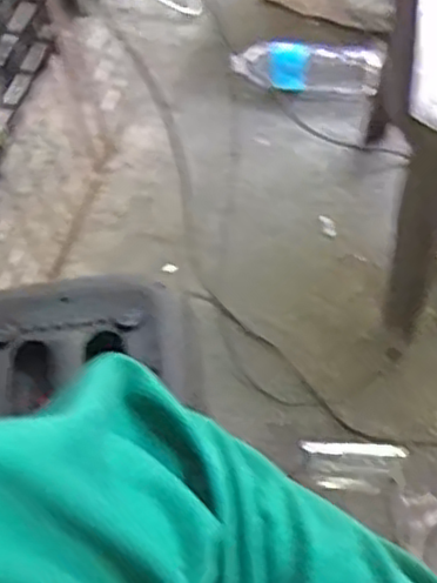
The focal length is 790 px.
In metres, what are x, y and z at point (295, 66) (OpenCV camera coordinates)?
(0.145, -0.419, 1.522)

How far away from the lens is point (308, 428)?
1.135 metres

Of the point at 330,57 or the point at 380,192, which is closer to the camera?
the point at 380,192

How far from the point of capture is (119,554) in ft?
0.805

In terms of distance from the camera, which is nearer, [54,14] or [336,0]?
[54,14]

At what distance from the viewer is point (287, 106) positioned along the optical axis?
152.6 cm

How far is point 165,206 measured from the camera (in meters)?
1.366

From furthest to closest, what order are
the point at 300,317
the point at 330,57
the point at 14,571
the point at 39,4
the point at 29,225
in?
1. the point at 330,57
2. the point at 300,317
3. the point at 29,225
4. the point at 39,4
5. the point at 14,571

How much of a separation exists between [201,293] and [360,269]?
0.874 ft

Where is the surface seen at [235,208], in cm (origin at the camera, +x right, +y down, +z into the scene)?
(3.0, -14.1, 137.3)

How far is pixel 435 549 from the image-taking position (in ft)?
3.340

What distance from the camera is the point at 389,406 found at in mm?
1172

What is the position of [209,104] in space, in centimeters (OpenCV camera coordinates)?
(-1.6, -35.7, 155.6)

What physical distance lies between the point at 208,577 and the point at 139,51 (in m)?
1.359

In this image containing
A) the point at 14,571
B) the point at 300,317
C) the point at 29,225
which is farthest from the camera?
the point at 300,317

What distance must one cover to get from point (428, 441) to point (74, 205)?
0.639m

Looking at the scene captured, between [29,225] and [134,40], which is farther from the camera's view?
[134,40]

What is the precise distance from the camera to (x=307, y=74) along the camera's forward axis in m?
1.518

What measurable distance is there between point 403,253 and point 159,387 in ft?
2.588

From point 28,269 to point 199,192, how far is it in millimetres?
383

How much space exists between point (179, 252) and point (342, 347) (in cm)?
32.4

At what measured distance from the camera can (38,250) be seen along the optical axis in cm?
116.1

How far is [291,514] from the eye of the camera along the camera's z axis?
344 mm
